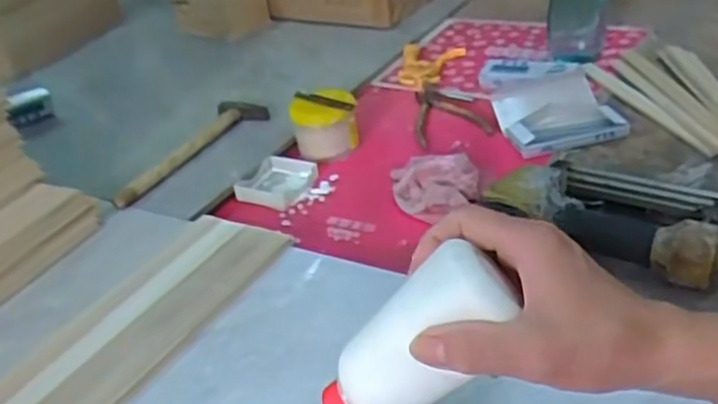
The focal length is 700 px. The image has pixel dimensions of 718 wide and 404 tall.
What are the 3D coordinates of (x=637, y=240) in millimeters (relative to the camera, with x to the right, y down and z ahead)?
(231, 32, 580)

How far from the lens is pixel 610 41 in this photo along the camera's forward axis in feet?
3.314

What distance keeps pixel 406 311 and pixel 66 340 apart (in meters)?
0.366

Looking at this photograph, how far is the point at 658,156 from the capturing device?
74.4 cm

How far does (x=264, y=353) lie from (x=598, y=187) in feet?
1.154

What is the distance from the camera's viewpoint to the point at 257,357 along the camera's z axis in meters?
0.553

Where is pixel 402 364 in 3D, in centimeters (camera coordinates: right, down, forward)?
(2.1, 8.0, 34.4)

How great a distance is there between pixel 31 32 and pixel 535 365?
1327 mm

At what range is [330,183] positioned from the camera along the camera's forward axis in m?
0.809

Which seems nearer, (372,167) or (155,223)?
(155,223)

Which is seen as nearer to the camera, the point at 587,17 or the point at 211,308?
the point at 211,308

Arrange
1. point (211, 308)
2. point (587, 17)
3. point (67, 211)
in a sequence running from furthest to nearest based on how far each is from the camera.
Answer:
point (587, 17) > point (67, 211) > point (211, 308)

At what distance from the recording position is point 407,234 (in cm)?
68.7

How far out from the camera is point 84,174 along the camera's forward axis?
0.897 metres

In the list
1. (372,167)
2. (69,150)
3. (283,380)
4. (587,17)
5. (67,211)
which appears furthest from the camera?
(587,17)

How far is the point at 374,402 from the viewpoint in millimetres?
358

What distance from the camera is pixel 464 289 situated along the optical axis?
335 mm

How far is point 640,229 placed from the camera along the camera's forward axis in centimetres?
58.9

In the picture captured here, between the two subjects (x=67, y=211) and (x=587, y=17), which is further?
(x=587, y=17)

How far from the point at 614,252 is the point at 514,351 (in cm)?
28.9

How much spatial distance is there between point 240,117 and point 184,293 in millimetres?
359

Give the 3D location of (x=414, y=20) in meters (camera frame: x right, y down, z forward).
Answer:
(0.090, -0.295, 1.144)

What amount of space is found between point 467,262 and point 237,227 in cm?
38.8
